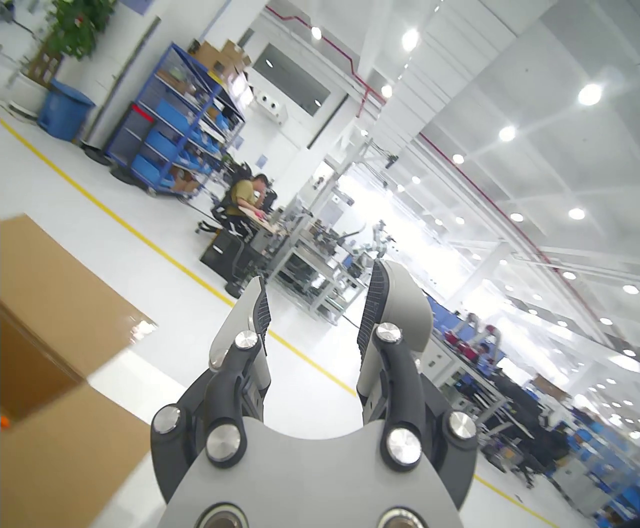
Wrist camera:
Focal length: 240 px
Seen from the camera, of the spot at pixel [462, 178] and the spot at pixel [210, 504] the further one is the spot at pixel [462, 178].
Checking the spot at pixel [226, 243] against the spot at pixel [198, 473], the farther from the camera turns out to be the spot at pixel [226, 243].
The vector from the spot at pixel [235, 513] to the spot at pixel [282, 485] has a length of 0.011 metres.
